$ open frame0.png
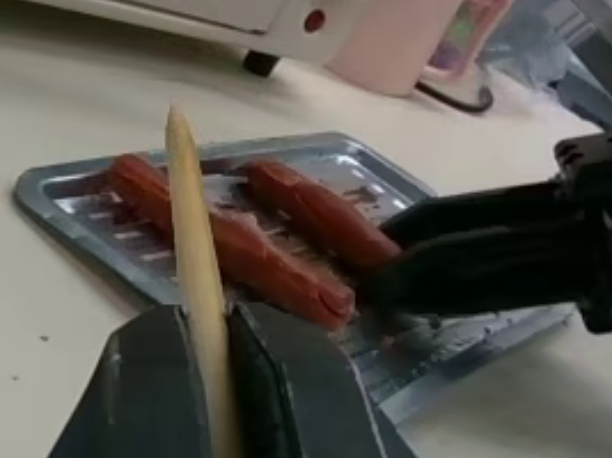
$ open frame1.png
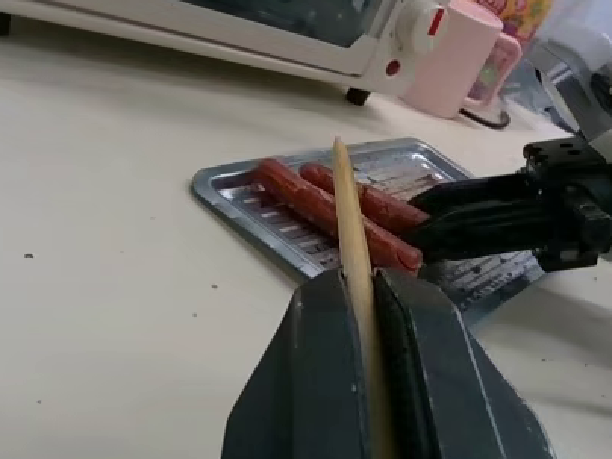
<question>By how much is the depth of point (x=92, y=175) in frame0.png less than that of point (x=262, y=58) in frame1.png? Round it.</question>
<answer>9cm.</answer>
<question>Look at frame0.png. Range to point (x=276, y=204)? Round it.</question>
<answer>Approximately 34cm.</answer>
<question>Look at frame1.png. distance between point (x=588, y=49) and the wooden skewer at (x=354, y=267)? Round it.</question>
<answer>Approximately 24cm.</answer>
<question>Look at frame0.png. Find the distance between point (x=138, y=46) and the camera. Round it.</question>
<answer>Approximately 46cm.</answer>
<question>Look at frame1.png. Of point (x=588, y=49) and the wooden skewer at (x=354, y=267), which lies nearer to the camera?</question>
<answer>The wooden skewer at (x=354, y=267).</answer>
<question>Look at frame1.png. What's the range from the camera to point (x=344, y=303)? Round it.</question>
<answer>Approximately 8cm.</answer>
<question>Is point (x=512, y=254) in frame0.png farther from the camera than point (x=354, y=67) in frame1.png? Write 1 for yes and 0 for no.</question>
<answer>0</answer>
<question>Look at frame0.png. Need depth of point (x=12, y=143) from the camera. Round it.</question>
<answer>Approximately 30cm.</answer>
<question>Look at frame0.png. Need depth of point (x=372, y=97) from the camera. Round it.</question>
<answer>Approximately 59cm.</answer>
